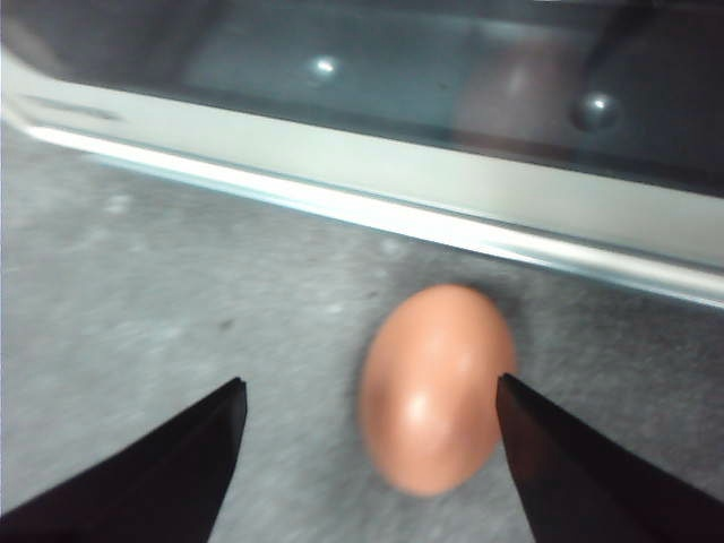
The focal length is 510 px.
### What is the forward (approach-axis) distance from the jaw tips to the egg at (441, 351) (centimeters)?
1.9 centimeters

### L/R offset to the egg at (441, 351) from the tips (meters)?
right by 0.019 meters

